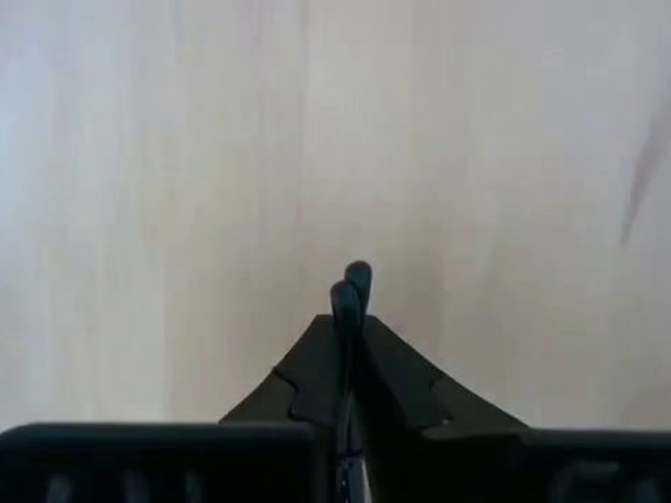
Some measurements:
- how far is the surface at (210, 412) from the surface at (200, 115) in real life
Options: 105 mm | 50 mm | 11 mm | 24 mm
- 105 mm
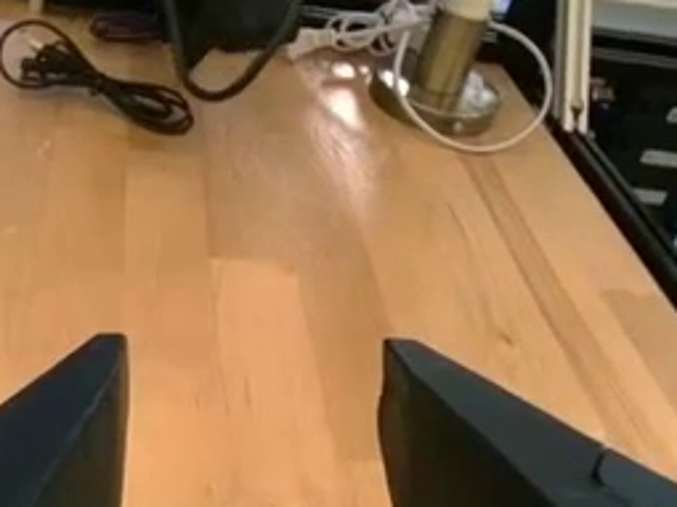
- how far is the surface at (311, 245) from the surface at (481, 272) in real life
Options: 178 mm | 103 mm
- 103 mm
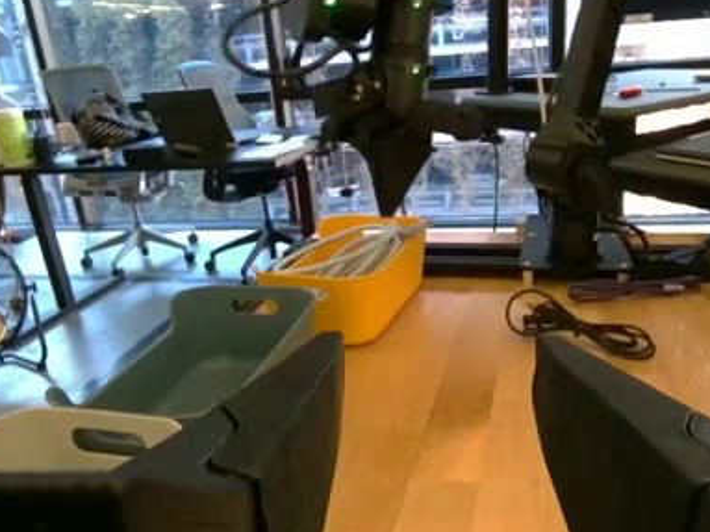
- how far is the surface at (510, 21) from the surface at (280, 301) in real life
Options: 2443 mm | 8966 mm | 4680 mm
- 2443 mm
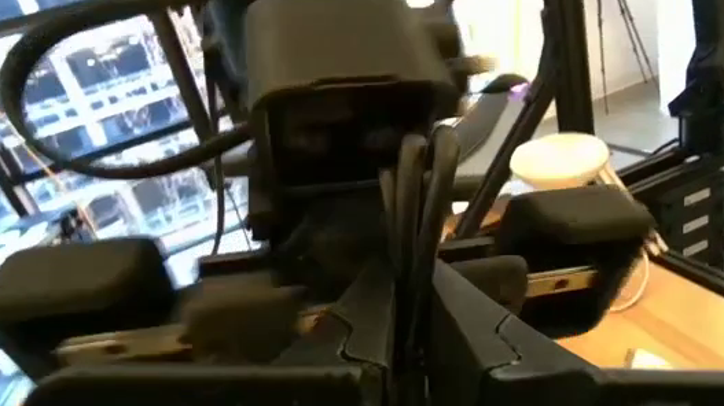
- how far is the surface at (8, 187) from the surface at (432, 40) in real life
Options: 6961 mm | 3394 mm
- 3394 mm
